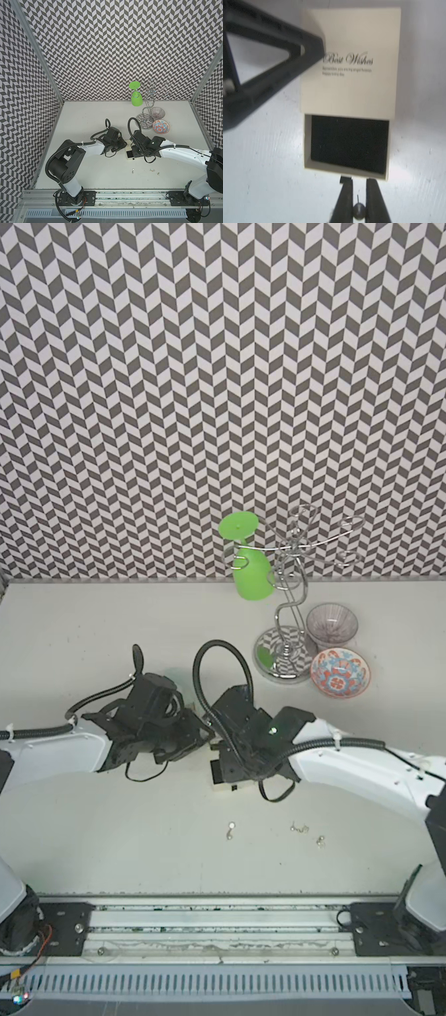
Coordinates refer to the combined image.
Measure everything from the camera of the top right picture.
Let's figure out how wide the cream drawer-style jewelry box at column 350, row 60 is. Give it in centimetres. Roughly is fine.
I'd estimate 8 cm.
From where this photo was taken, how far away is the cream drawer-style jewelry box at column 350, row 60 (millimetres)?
Around 130 mm.
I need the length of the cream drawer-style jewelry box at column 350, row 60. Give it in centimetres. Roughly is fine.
It measures roughly 13 cm.
